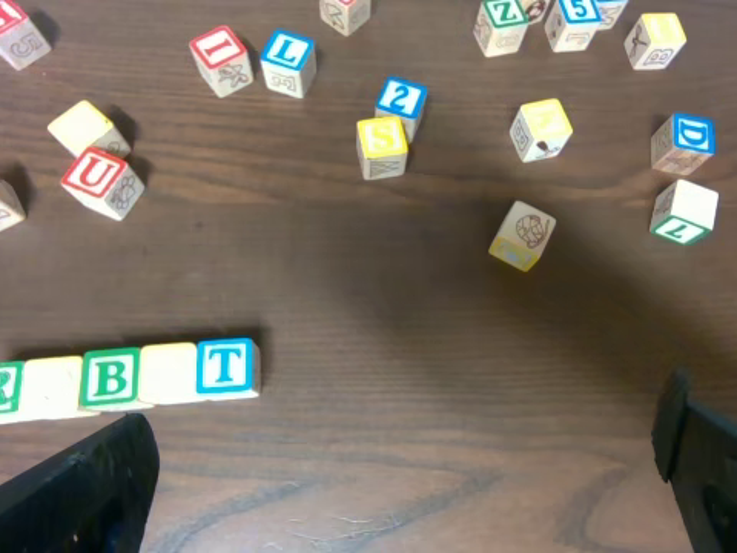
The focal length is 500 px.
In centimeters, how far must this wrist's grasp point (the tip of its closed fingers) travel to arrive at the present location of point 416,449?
21.7

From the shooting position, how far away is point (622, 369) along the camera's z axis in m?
0.32

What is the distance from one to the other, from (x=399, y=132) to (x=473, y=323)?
0.446 ft

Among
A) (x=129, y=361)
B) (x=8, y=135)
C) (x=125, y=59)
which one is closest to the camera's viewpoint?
(x=129, y=361)

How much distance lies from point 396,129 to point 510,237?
10.4 centimetres

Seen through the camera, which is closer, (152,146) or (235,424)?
(235,424)

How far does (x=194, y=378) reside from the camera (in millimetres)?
278

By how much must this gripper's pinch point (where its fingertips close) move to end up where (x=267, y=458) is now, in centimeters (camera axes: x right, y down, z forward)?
(-6.4, 7.2, 20.1)

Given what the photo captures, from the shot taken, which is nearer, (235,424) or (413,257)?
(235,424)

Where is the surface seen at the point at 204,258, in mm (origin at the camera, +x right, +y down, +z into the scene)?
(-106, -12, 334)

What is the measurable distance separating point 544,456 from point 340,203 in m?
0.21

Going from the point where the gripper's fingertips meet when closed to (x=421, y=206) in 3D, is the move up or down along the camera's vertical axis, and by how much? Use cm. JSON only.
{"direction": "up", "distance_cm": 8.4}

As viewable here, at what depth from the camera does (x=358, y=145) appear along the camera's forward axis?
0.34m

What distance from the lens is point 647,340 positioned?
324 millimetres

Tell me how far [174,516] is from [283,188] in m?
0.21

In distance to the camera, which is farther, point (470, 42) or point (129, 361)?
point (470, 42)

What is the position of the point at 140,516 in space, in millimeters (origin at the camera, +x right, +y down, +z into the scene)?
(-40, 43, 91)

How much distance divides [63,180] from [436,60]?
0.910 feet

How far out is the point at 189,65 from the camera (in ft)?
1.26

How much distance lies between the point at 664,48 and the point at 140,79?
40.4 cm

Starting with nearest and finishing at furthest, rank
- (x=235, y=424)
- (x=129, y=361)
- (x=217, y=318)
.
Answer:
(x=129, y=361)
(x=235, y=424)
(x=217, y=318)

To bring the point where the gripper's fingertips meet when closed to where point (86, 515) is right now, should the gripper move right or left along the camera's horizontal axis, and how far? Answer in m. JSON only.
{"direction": "left", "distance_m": 0.048}

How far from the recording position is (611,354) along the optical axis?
320 millimetres

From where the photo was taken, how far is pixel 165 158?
0.36m

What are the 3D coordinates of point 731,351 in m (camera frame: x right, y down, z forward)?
(0.249, 0.051, 0.323)

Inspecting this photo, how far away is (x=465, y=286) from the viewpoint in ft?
1.09

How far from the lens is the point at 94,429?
29.9 cm
